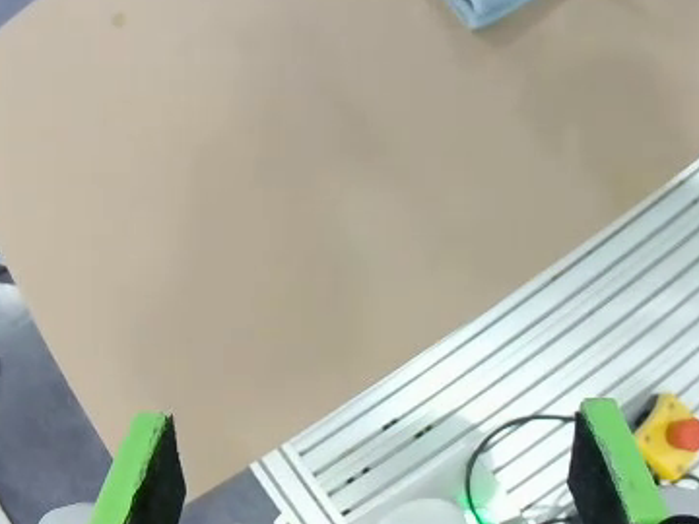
How far from the camera would you say pixel 305,478 is?
1: 50.4 cm 2: 30.6 cm 3: 83.0 cm 4: 136.8 cm
Answer:
3: 83.0 cm
Pixel 369,373 closer than pixel 600,317?
1: Yes 2: No
Answer:
1: Yes
Give me the range from the camera to pixel 626,171.
1: 132.9 cm 2: 68.8 cm
Answer:
2: 68.8 cm
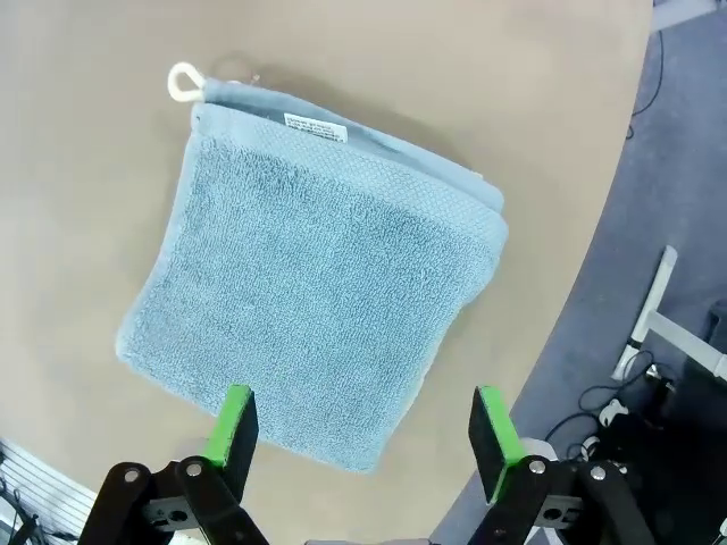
How far from the camera would you say pixel 407,503 is?
1: 31.0 cm 2: 320.3 cm 3: 147.1 cm 4: 67.5 cm
Answer:
1: 31.0 cm
Pixel 354,193 closer than pixel 565,318?
1: No 2: Yes
Answer:
2: Yes
Give me the range from the camera to pixel 309,227.
1: 36.9 cm 2: 20.4 cm
Answer:
2: 20.4 cm
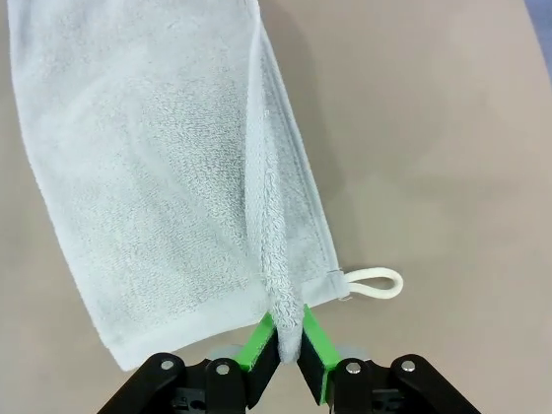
How far from the camera would you say pixel 347,254 is?
1: 21.4 cm 2: 39.1 cm
Answer:
1: 21.4 cm
Give me the range from the camera to pixel 377,61.
1: 38.2 cm 2: 20.3 cm 3: 71.8 cm
Answer:
2: 20.3 cm
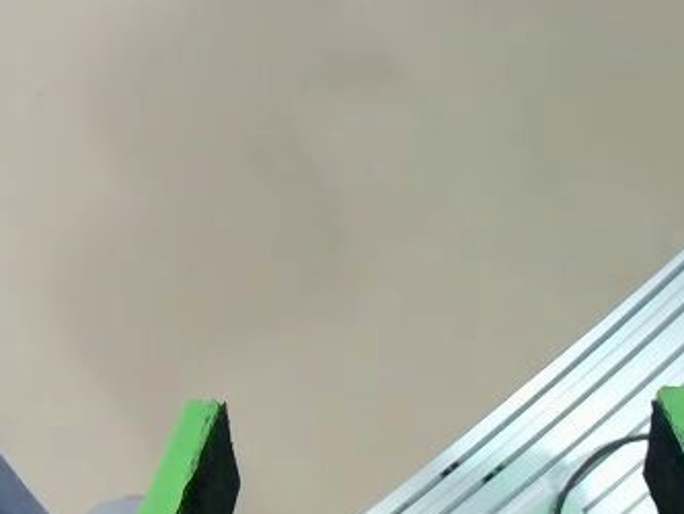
How far from the camera would you say pixel 235,29 is?
1: 106.7 cm 2: 52.5 cm
Answer:
2: 52.5 cm
Give me the range from the camera to pixel 124,354.
1: 216.8 cm 2: 137.3 cm 3: 86.9 cm 4: 55.1 cm
Answer:
4: 55.1 cm
